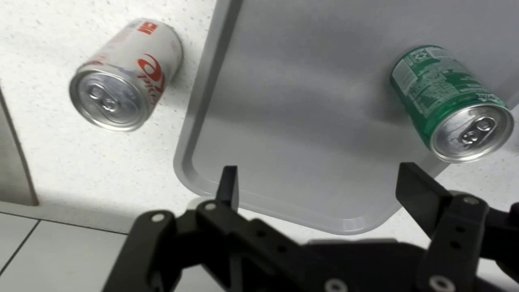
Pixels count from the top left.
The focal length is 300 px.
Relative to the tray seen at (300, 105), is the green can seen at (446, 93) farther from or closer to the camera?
Closer.
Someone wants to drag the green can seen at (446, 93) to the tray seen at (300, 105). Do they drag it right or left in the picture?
Left.
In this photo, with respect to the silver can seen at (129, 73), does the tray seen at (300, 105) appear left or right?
Right.
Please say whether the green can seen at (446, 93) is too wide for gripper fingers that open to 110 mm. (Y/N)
N.
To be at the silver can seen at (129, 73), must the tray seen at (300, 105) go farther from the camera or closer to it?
Closer.
